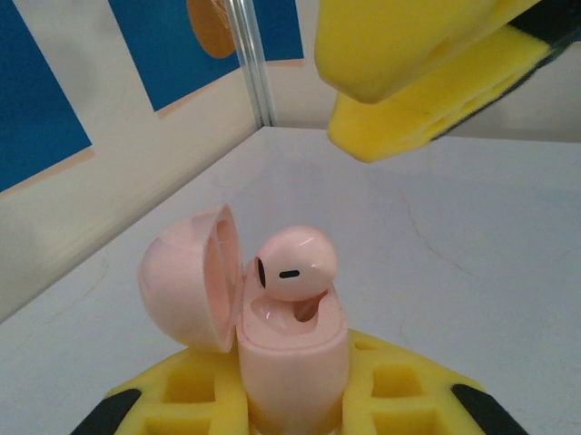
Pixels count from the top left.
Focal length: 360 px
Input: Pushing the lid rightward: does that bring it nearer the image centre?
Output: Yes
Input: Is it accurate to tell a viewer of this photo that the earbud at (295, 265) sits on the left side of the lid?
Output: No
